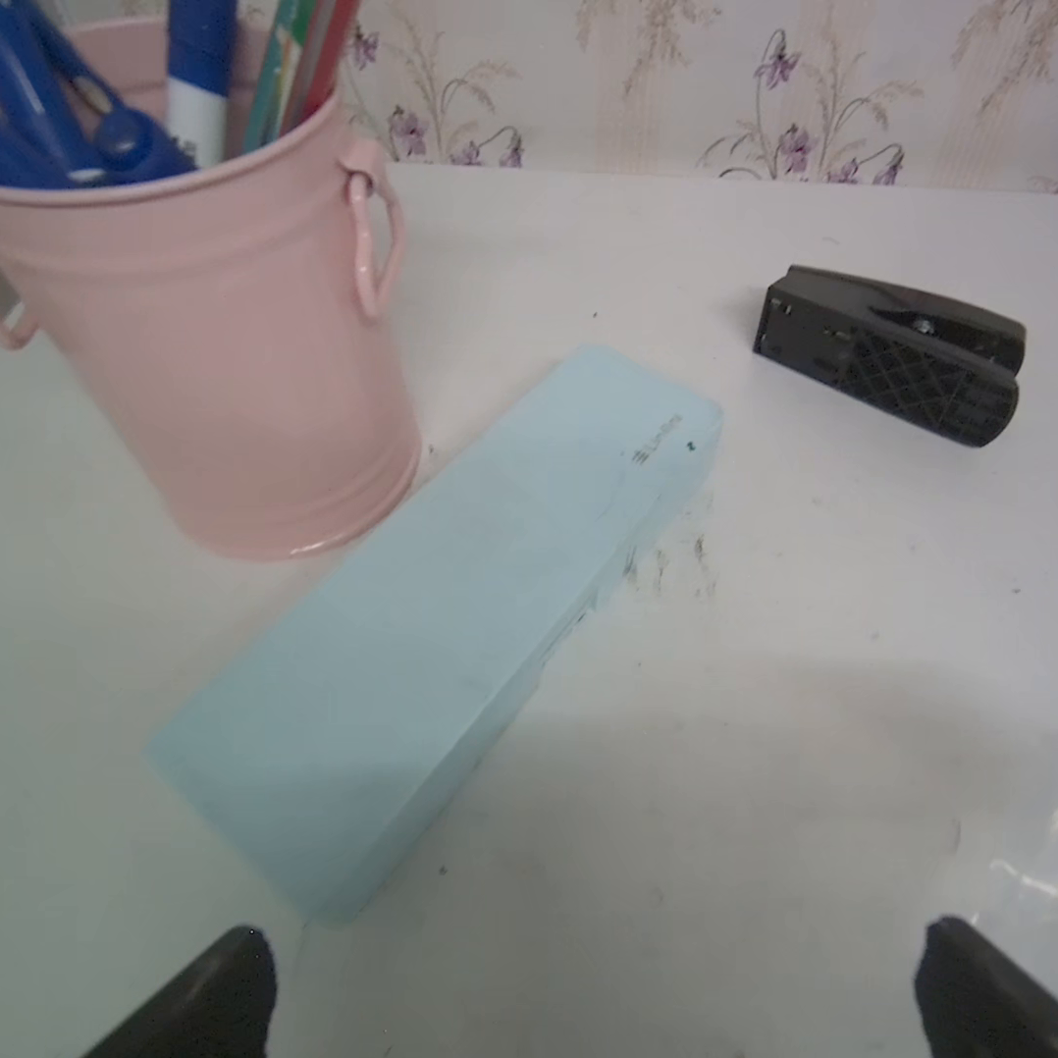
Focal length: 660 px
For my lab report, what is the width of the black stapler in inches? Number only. 2
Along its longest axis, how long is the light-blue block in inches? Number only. 7
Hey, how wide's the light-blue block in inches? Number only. 3
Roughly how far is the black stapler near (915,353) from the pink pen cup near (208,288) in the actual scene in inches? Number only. 9
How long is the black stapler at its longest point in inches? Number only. 4
